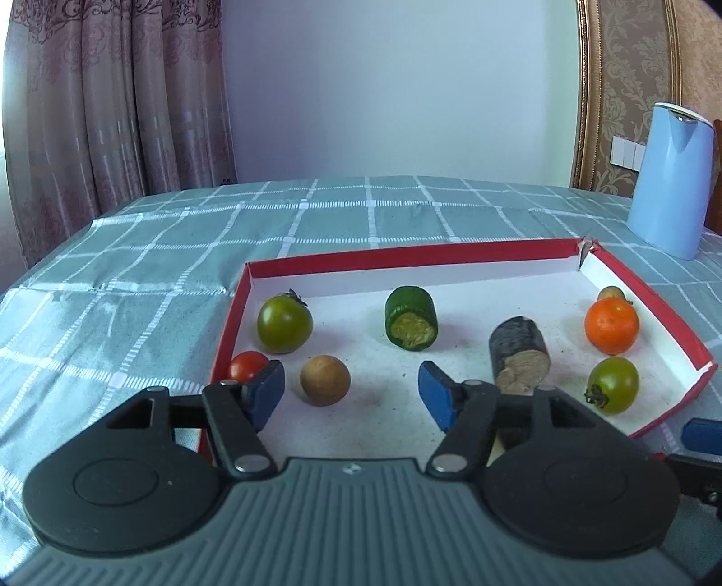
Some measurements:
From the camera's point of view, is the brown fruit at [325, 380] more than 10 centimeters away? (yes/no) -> yes
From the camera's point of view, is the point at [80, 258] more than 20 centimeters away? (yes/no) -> yes
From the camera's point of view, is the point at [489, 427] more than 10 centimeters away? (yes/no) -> no
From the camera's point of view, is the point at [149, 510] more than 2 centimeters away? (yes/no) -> yes
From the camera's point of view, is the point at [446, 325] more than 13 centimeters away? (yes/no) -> yes
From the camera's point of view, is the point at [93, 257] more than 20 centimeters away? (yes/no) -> yes
